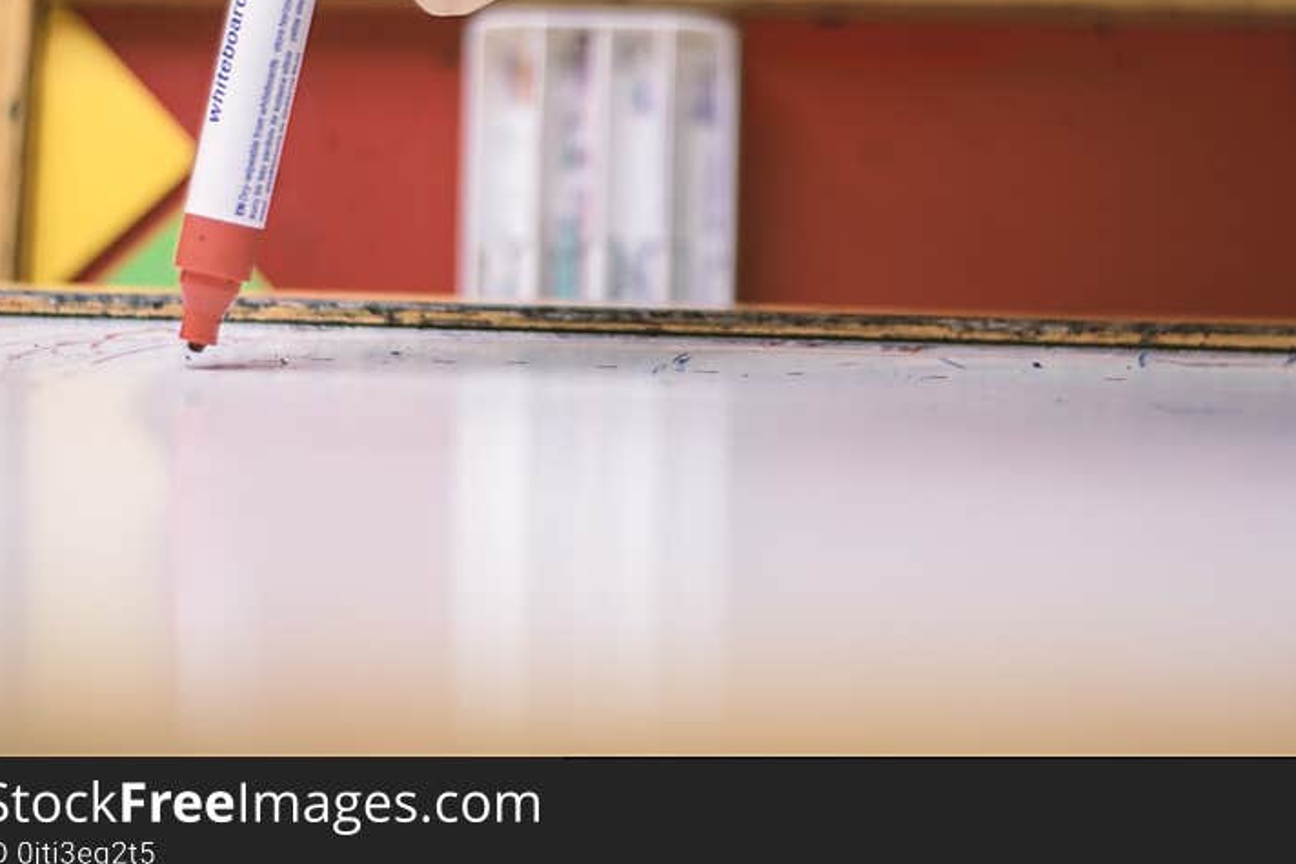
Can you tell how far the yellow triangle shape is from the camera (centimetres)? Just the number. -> 66.9
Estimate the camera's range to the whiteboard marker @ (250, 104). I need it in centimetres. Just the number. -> 33.2
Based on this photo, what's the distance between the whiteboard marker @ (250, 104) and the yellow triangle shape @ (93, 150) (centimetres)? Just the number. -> 37.1
